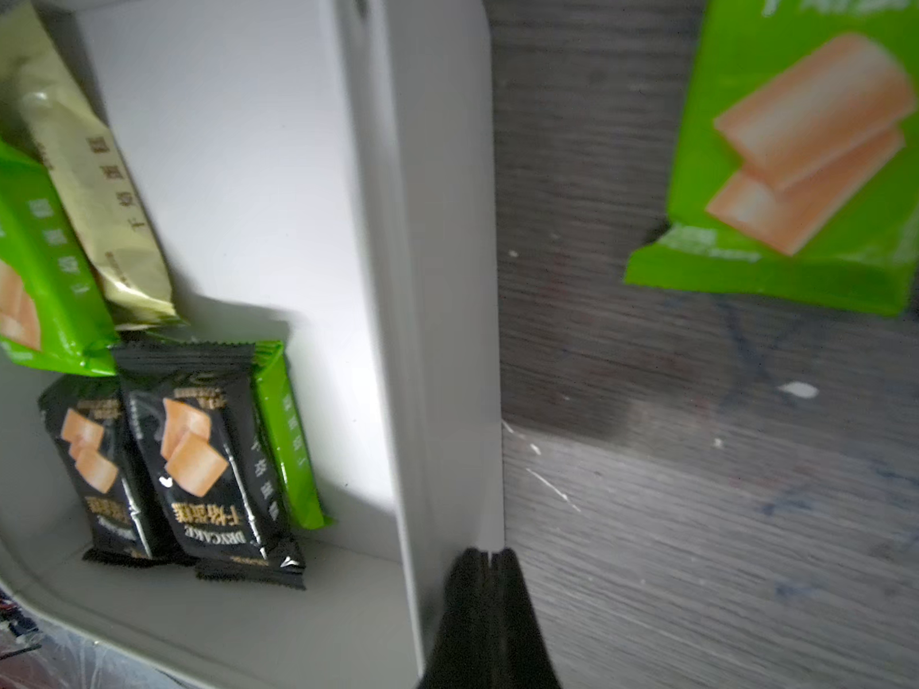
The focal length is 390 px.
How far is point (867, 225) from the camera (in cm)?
6.9
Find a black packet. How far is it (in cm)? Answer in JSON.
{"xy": [189, 400], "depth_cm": 12.6}
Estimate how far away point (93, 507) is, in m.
0.153
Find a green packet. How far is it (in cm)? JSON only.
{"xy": [836, 96], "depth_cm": 6.4}
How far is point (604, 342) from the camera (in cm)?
10.6
